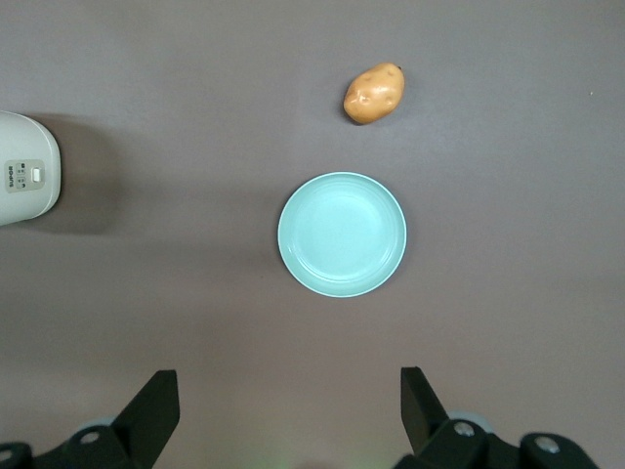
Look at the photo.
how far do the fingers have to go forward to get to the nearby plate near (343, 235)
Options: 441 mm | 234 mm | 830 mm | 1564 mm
441 mm
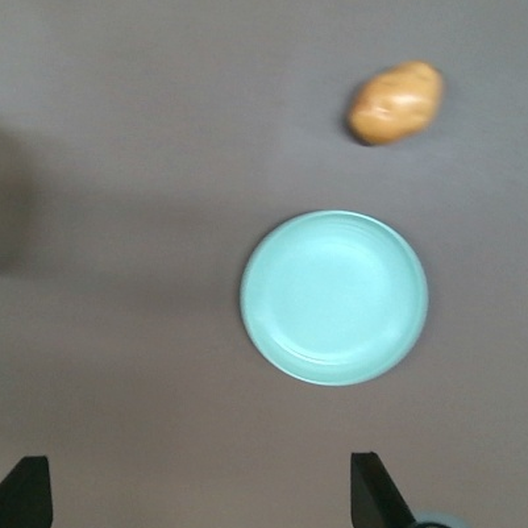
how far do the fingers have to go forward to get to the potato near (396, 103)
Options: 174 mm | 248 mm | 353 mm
353 mm
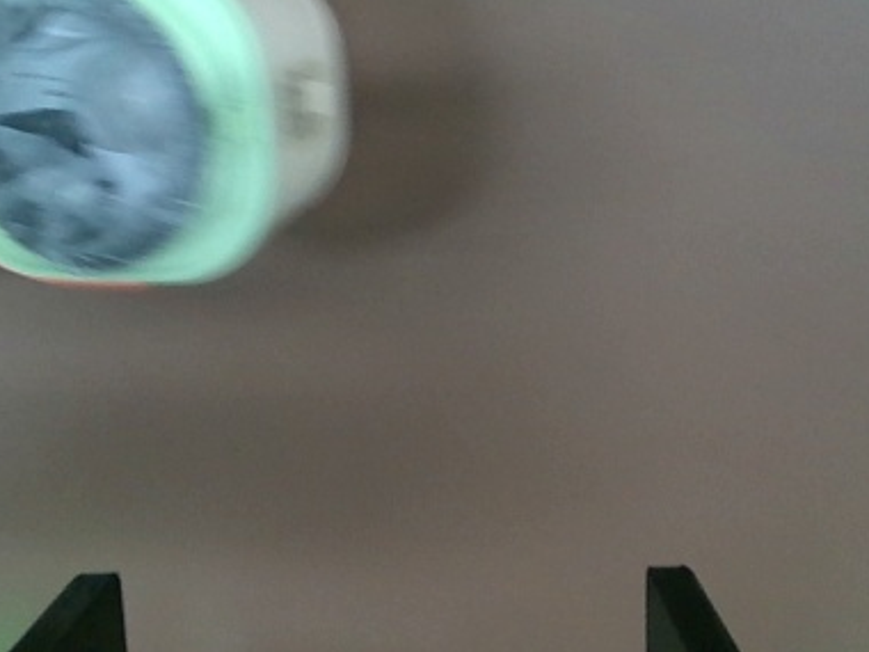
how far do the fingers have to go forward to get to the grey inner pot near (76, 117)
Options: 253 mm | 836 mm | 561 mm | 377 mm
253 mm
